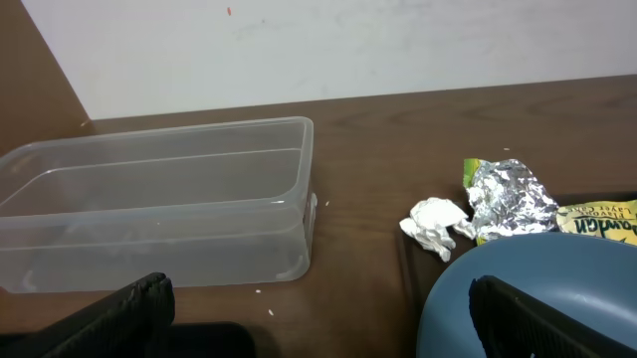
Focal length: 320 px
How far should you strafe to line up with the light-blue bowl at <573, 269>? Reply in plain English.
Roughly 0.175 m to the right for the light-blue bowl at <573, 269>.

From the camera, how far is the light-blue bowl at <573, 269>? Reply in plain English.
Close to 0.221 m.

